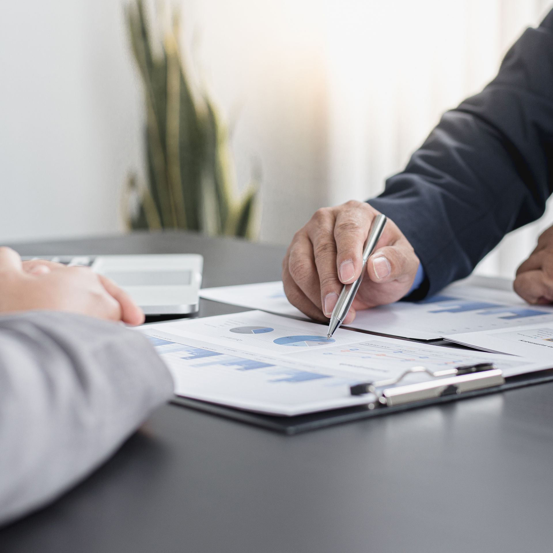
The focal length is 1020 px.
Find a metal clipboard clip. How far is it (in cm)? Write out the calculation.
Location: (430, 387)
Edge pixels: (352, 395), (502, 373)
Span in the image = sqrt((502 - 352)^2 + (395 - 373)^2) = 152 px
Real span ≈ 10.0 cm
Distance = focal length * real span / span in the image = 1020 * 10.0 / 152 = 67.1 cm
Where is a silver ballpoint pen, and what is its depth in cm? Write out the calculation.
Location: (355, 284)
Edge pixels: (327, 339), (384, 215)
Span in the image = sqrt((384 - 327)^2 + (339 - 215)^2) = 136 px
Real span ≈ 11.5 cm
Distance = focal length * real span / span in the image = 1020 * 11.5 / 136 = 86.2 cm
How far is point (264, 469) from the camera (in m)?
0.582
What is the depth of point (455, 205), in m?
1.090
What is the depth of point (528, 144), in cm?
111.5
